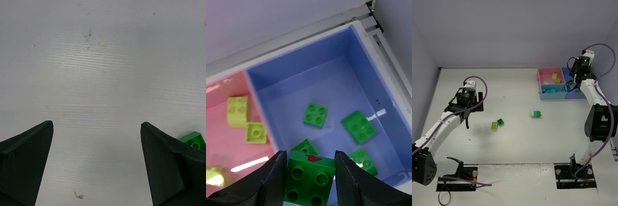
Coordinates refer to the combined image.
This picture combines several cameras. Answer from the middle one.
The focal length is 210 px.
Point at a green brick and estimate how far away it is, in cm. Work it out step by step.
Position in the image: (308, 182)
Edge pixels: (302, 205), (314, 155)
Apparent size = √((314 - 302)² + (205 - 155)²) = 51 px
Actual size ≈ 3.2 cm
Distance = focal length × actual size / apparent size = 210 × 3.2 / 51 = 13.2 cm
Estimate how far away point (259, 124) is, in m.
0.322
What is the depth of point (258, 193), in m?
0.075
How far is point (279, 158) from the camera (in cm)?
12.3
